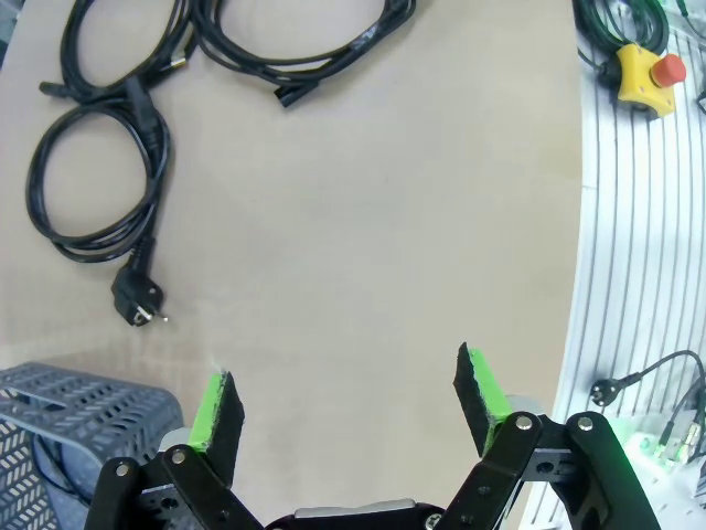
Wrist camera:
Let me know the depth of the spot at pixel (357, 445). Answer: 11.7 inches.
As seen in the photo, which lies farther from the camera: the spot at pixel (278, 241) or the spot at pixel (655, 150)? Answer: The spot at pixel (655, 150).
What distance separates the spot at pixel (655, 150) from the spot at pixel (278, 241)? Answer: 19.7 inches.
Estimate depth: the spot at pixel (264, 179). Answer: 11.2 inches.
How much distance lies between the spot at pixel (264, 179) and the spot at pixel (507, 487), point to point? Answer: 10.3 inches.
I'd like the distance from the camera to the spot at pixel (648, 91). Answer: 13.9 inches.
